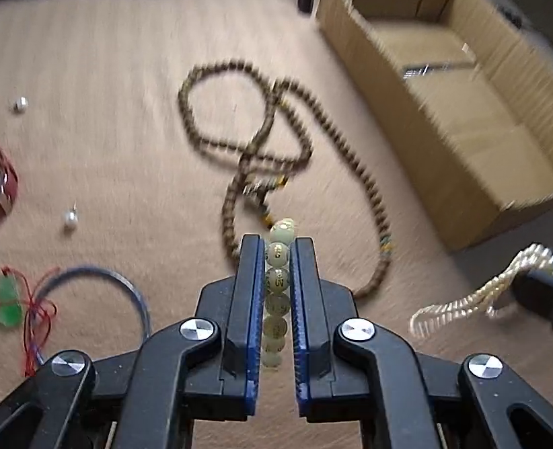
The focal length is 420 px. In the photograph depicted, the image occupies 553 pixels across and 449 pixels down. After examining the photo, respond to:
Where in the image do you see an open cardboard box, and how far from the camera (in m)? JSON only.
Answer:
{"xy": [461, 117], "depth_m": 0.325}

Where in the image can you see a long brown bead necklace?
(273, 157)

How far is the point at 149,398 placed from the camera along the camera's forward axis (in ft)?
0.218

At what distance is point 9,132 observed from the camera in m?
0.246

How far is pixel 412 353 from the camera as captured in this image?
0.255 ft

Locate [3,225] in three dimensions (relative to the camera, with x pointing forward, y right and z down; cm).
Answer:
(21.7, -16.8, 0.8)

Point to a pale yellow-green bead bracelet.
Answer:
(276, 298)

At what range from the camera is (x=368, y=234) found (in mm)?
261

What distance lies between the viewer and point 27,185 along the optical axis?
0.232 m

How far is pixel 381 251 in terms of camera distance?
25.7 centimetres

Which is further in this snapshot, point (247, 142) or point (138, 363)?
point (247, 142)

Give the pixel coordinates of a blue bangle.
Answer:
(112, 292)

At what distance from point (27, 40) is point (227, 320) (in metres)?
0.336

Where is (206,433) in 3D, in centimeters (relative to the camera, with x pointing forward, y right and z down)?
(19.3, -3.5, 11.0)

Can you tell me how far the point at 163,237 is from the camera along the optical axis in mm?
237

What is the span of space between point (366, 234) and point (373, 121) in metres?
0.099

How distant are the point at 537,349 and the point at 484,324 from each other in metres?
0.051

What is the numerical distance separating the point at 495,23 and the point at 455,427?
0.393 m

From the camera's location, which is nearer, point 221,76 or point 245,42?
point 221,76

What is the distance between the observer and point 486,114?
33.4 cm

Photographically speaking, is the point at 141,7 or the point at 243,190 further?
the point at 141,7
